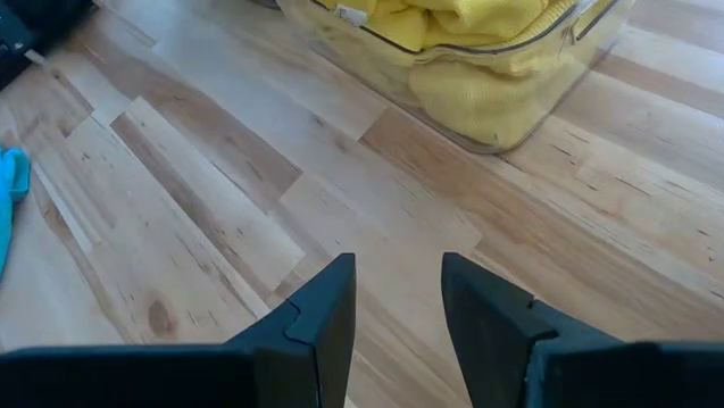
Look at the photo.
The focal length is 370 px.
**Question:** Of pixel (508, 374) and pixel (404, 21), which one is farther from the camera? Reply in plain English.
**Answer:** Comparing pixel (508, 374) and pixel (404, 21), the more distant object is pixel (404, 21).

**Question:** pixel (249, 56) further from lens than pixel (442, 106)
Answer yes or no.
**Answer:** Yes.

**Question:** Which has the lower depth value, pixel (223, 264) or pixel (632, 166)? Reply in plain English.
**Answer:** Weighing pixel (223, 264) against pixel (632, 166) for camera distance, the nearer is pixel (632, 166).

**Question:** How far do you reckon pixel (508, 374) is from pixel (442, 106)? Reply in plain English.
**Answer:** In the real scene, pixel (508, 374) and pixel (442, 106) are separated by 7.6 inches, point to point.

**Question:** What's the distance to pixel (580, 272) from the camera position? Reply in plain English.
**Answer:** The image puts pixel (580, 272) at a depth of 8.1 inches.

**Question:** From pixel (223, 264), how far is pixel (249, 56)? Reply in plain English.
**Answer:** Taking depth into account, pixel (223, 264) and pixel (249, 56) are 8.3 inches apart.

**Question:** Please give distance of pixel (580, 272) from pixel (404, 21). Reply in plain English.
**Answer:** From pixel (580, 272) to pixel (404, 21) it is 7.1 inches.

